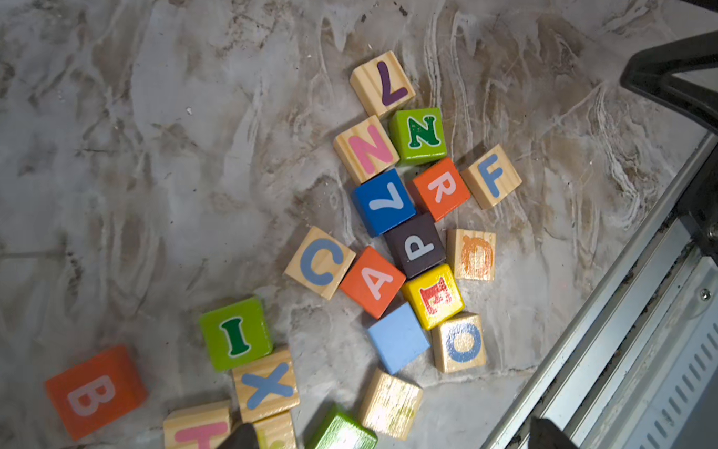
Tell me if the surface at (346, 255) is beyond 400 mm from the camera.
(A) No
(B) Yes
Answer: A
Is the block at (372, 282) less than 80 mm from the camera?
(A) No
(B) Yes
Answer: A
I want to know how far the surface at (477, 183) is from the camera.
(A) 229 mm
(B) 48 mm
(C) 104 mm
Answer: A
Estimate, in the real 3D scene, the distance from the surface at (468, 388) to the surface at (422, 102).
(A) 123 mm
(B) 183 mm
Answer: B
What's the as-the-crow-flies distance from the block at (372, 282) to the surface at (477, 183)?
(A) 93 mm
(B) 301 mm
(C) 138 mm
(D) 204 mm
Answer: A
